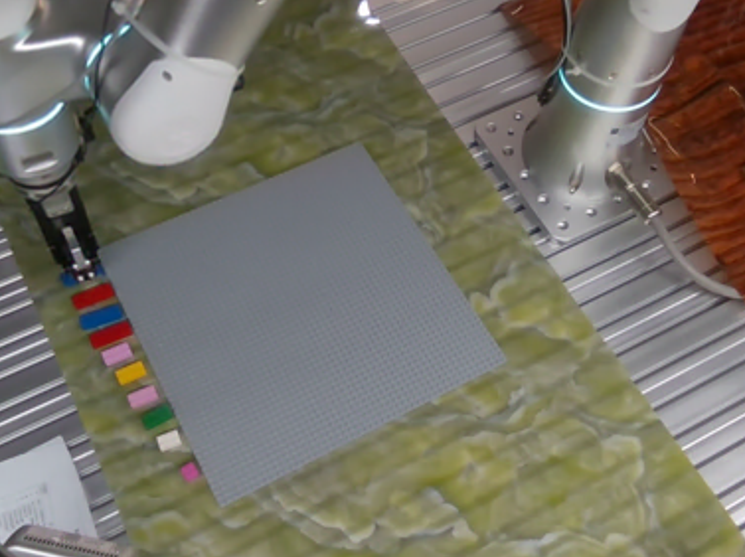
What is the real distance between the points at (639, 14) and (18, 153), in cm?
64.1
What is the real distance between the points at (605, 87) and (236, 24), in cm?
50.3
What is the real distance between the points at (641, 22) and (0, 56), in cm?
63.1
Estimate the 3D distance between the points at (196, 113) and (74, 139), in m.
0.195
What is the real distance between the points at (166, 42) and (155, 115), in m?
0.061
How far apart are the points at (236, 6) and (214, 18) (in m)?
0.020
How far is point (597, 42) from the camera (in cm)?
101.2
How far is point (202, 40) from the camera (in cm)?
72.3
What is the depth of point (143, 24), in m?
0.745
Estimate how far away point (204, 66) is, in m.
0.740
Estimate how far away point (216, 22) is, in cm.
71.4
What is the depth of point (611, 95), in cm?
106.4
